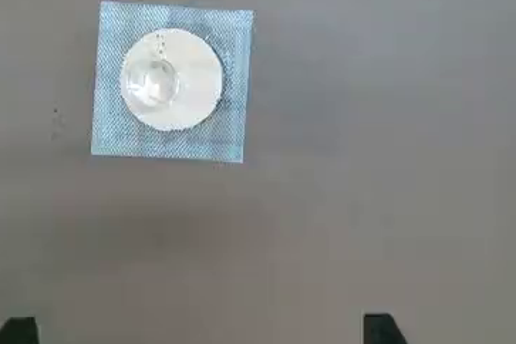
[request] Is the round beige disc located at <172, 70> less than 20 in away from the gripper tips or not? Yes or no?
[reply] Yes.
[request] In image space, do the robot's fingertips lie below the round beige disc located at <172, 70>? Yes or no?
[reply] Yes.
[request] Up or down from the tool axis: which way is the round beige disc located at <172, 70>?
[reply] Up.
